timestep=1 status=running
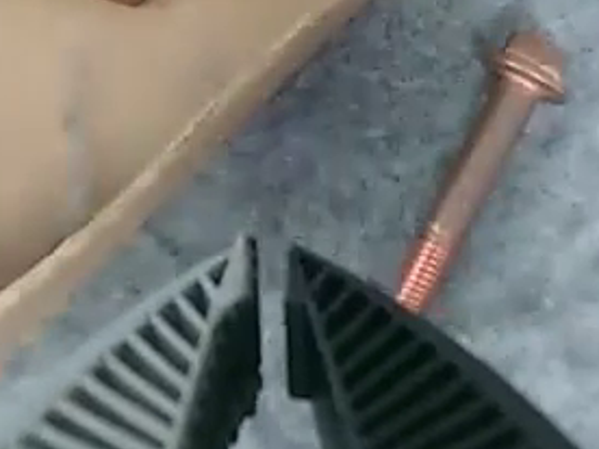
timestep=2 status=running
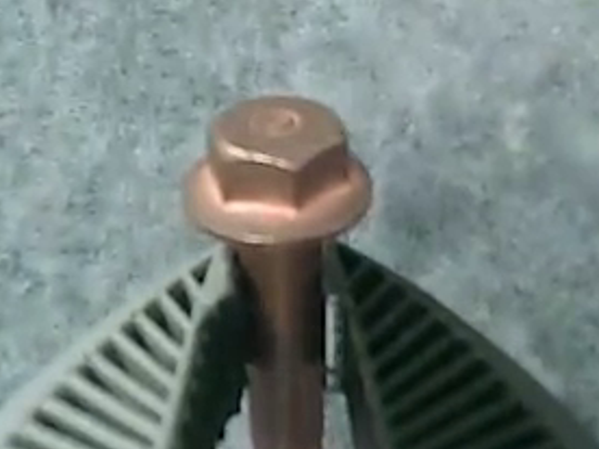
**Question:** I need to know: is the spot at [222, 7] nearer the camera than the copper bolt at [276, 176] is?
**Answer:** nope

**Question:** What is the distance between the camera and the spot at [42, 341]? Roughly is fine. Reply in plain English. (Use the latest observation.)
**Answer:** It's roughly 18 cm from the lens.

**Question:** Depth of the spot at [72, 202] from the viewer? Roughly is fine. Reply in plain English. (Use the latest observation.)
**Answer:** The camera is 19 cm from the spot at [72, 202].

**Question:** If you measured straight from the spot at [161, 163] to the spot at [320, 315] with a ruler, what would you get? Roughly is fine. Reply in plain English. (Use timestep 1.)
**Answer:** About 7 cm, straight-line.

